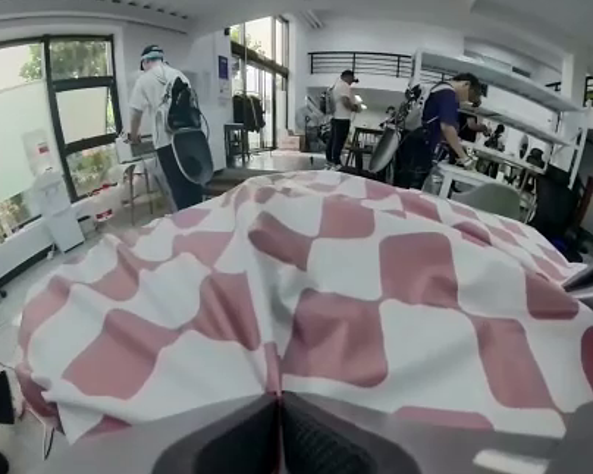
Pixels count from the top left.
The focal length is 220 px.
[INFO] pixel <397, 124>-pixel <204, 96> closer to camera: pixel <397, 124>
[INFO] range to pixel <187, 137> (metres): 1.61
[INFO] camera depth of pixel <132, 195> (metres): 2.18
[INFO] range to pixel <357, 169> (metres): 2.63
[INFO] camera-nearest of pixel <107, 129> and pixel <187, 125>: pixel <187, 125>
